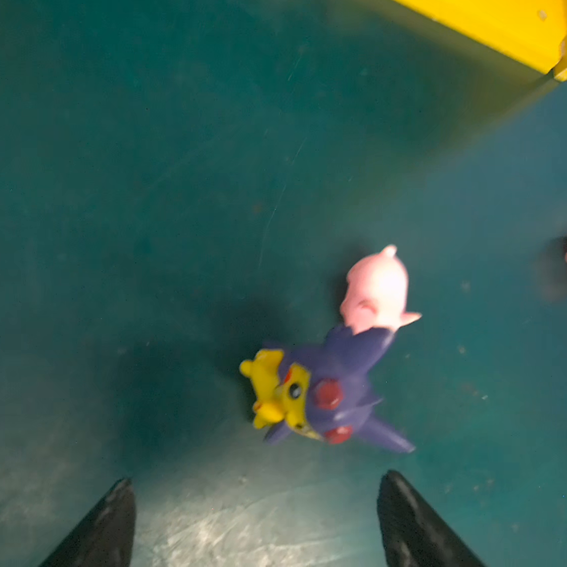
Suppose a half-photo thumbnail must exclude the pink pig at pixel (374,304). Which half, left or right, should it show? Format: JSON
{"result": "left"}
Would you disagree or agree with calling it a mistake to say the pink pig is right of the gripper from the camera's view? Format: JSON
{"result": "disagree"}
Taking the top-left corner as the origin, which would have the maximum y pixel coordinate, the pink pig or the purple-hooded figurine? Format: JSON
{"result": "the purple-hooded figurine"}
